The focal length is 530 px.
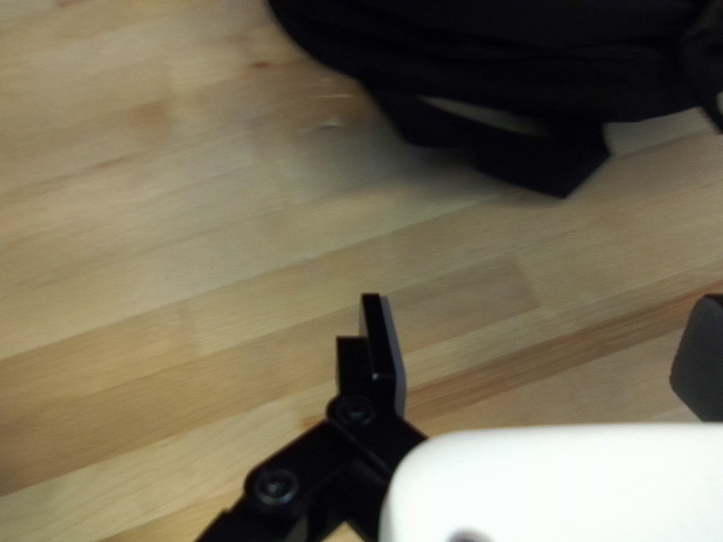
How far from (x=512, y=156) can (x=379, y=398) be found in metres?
0.172

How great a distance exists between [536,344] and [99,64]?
0.265 metres

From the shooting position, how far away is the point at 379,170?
0.263 meters

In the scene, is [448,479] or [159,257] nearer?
[448,479]

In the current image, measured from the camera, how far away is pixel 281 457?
101mm

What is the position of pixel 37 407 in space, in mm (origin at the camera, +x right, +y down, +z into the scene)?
(-136, 57, 209)

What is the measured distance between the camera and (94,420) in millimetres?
209

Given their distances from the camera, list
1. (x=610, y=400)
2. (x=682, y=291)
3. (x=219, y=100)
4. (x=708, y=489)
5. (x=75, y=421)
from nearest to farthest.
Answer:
(x=708, y=489), (x=75, y=421), (x=610, y=400), (x=682, y=291), (x=219, y=100)

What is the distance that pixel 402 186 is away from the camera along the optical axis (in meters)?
0.261

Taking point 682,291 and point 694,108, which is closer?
point 682,291

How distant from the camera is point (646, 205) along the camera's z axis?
0.874 ft

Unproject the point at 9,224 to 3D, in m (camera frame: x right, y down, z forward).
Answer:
(-0.169, -0.022, 0.240)

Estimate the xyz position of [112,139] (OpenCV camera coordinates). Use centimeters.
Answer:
(-12.8, -6.8, 26.1)

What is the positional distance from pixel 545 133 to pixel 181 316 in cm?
19.6

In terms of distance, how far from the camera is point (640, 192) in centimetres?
26.8

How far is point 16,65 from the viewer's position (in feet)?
0.901

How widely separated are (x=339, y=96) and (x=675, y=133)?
171mm

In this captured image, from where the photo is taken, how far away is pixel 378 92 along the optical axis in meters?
0.244

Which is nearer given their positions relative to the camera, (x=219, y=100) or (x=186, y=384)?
(x=186, y=384)

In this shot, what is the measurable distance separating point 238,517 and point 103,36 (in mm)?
289

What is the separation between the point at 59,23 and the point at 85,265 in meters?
0.154

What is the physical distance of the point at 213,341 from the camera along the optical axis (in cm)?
22.5

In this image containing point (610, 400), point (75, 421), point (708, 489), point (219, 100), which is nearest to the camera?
point (708, 489)
